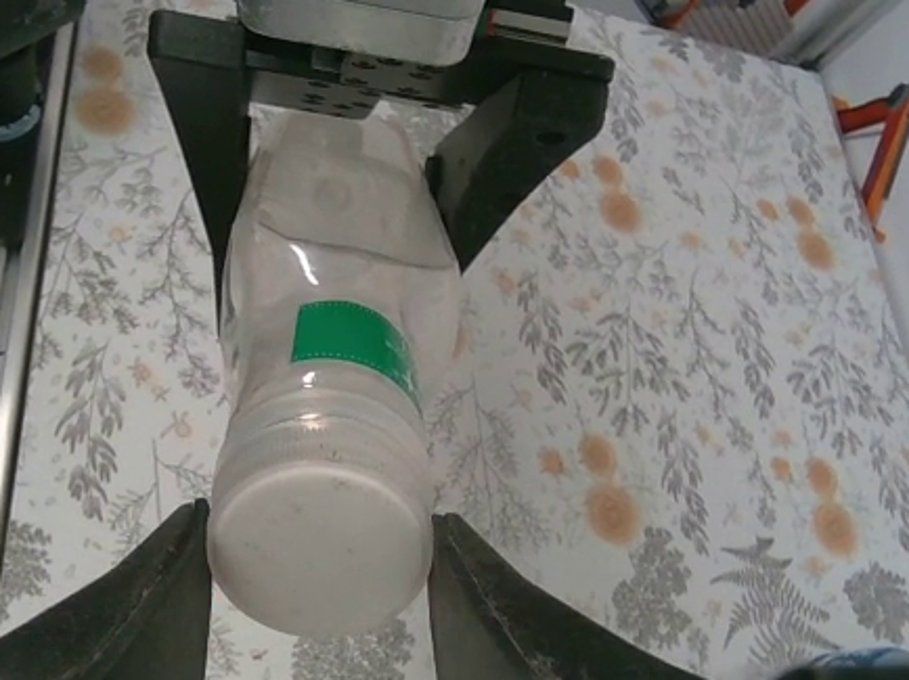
How far is the white cap from where the fingertips are (metres)? Leave out the unit.
Answer:
0.014
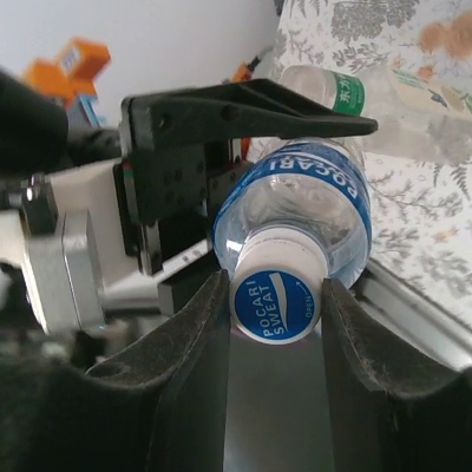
How far is the bottle at x=294, y=222 from where the fingertips are (metres)? Leave out the unit.
Answer:
0.028
